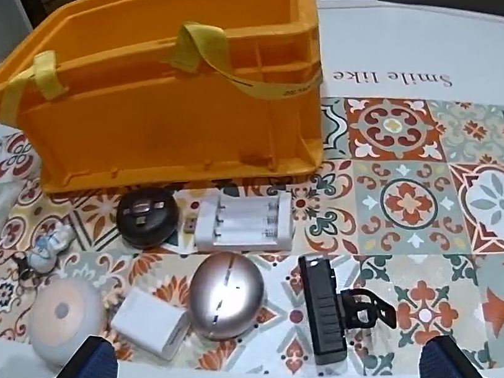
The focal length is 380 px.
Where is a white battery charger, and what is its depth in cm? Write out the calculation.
Position in the image: (246, 224)
Edge pixels: (195, 222), (293, 222)
Apparent size = 293 − 195 = 98 px
Real size ≈ 7.7 cm
Depth = focal length × real size ÷ apparent size = 380 × 7.7 ÷ 98 = 29.9 cm
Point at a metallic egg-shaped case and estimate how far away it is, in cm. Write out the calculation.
Position in the image: (227, 295)
Edge pixels: (226, 252), (226, 340)
Apparent size = 340 − 252 = 88 px
Real size ≈ 6.1 cm
Depth = focal length × real size ÷ apparent size = 380 × 6.1 ÷ 88 = 26.3 cm
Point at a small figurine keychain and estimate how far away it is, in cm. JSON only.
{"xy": [48, 248], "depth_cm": 29.9}
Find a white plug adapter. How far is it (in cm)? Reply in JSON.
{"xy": [151, 323], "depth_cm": 24.8}
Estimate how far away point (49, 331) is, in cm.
24.2
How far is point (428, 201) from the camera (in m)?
0.31
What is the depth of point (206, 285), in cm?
25.3
